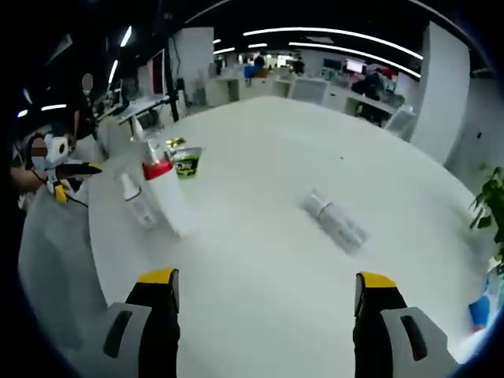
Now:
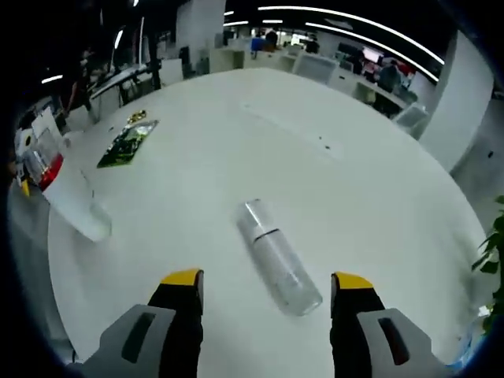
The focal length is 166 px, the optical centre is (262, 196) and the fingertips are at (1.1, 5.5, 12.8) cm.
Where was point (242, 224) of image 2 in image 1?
[309, 207]
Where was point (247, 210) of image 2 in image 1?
[312, 197]
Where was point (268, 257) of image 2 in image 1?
[331, 218]
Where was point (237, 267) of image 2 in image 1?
[312, 232]
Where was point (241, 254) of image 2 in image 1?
[312, 225]
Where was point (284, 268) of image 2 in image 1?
[342, 221]
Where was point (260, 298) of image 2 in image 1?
[331, 246]
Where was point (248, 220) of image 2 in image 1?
[313, 203]
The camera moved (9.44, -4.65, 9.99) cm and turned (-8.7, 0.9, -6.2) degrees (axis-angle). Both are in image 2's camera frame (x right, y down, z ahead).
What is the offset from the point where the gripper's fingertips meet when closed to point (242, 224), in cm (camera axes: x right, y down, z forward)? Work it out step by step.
Same point in image 1: (309, 207)
Lens distortion: small
Without the rotation = (309, 207) rotated by (8.7, -0.9, 6.2) degrees = (306, 187)
Shift in x = 306 − 242 = 64 px
Pixels from centre = 306 − 262 = 44 px
Depth = (focal length × move right − pixels from centre × move ahead) ÷ shift = (166 × 9.44 − 44 × 9.99) ÷ 64 = (1567.04 − 439.56) ÷ 64 = 1127.48 ÷ 64 = 17.6 cm
Right of the camera = (x − centre x) × depth ÷ focal length = (242 − 262) × 17.6 ÷ 166 = -2.1 cm
Down from the camera = (y − centre y) × depth ÷ focal length = (224 − 196) × 17.6 ÷ 166 = 3.0 cm
From the fingertips = (right, down, depth) − fingertips = (-2.1, 3.0, 17.6) − (1.1, 5.5, 12.8) = (-3.2, -2.5, 4.8) cm
If I closed now, would that point be between the fingertips? no
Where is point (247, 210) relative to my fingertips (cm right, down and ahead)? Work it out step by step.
Same point in image 1: (312, 197)
Lens distortion: small
Without the rotation = (312, 197) rotated by (8.7, -0.9, 6.2) degrees = (311, 177)
Shift in x = 311 − 247 = 64 px
Pixels from centre = 311 − 262 = 49 px
Depth = (focal length × move right − pixels from centre × move ahead) ÷ shift = (166 × 9.44 − 49 × 9.99) ÷ 64 = (1567.04 − 489.51) ÷ 64 = 1077.53 ÷ 64 = 16.8 cm
Right of the camera = (x − centre x) × depth ÷ focal length = (247 − 262) × 16.8 ÷ 166 = -1.5 cm
Down from the camera = (y − centre y) × depth ÷ focal length = (210 − 196) × 16.8 ÷ 166 = 1.4 cm
From the fingertips = (right, down, depth) − fingertips = (-1.5, 1.4, 16.8) − (1.1, 5.5, 12.8) = (-2.6, -4.1, 4.0) cm
If I closed now, would that point be between the fingertips? no
